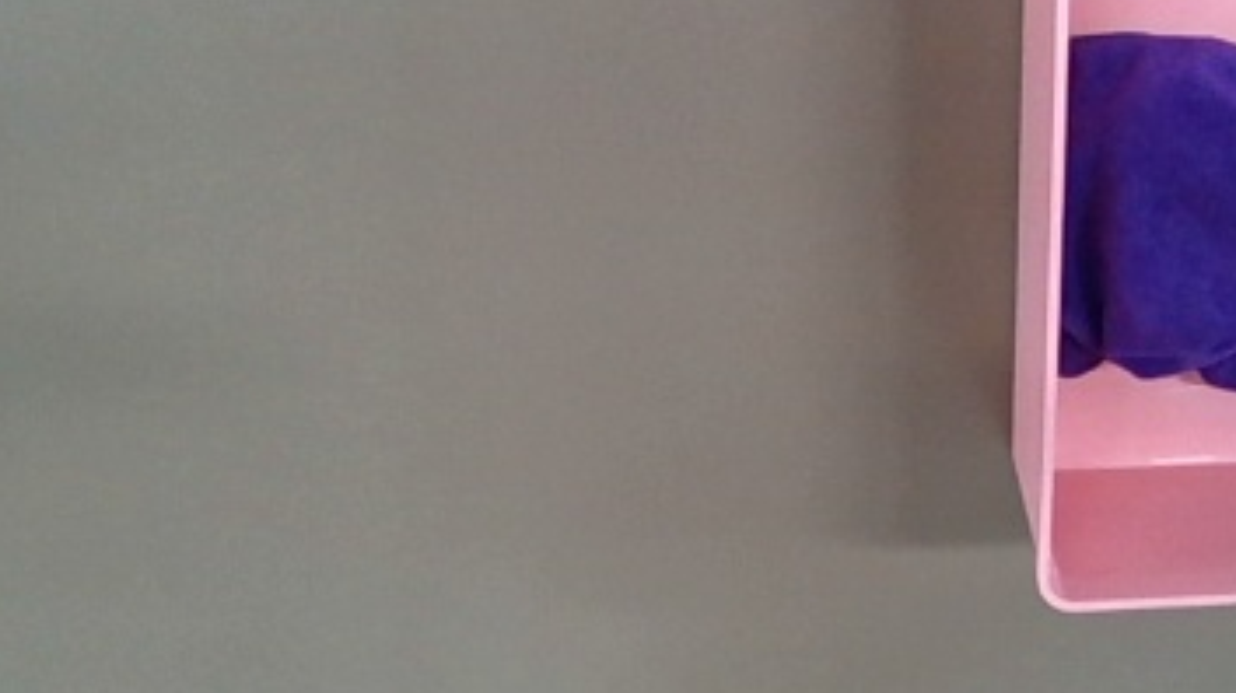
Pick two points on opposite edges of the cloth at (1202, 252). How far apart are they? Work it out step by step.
Real size ≈ 13.3 cm
Opposite edges: (1198, 373), (1209, 41)
Size in the image = √((1209 − 1198)² + (373 − 41)²) = 332 px
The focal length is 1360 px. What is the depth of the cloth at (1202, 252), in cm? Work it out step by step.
Distance = focal length × real size / size in the image = 1360 × 13.3 / 332 = 54.5 cm
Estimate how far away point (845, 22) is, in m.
0.552
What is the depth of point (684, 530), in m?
0.621
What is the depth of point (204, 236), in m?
0.574
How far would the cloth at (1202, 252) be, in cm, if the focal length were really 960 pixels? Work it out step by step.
Distance = focal length × real size / size in the image = 960 × 13.3 / 332 = 38.5 cm
